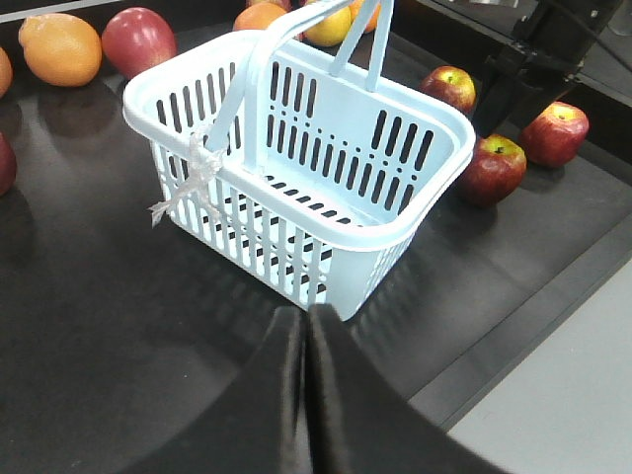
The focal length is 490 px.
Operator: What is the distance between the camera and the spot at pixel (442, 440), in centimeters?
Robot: Estimated at 6.6 centimeters.
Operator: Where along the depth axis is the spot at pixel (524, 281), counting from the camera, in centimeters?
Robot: 49.4 centimeters from the camera.
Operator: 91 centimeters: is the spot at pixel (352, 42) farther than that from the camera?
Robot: No
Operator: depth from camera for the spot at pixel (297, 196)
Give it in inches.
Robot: Depth: 21.7 inches.
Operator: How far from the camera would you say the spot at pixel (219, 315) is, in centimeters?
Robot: About 43.9 centimeters from the camera.
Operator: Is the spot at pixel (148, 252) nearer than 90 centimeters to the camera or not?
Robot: Yes
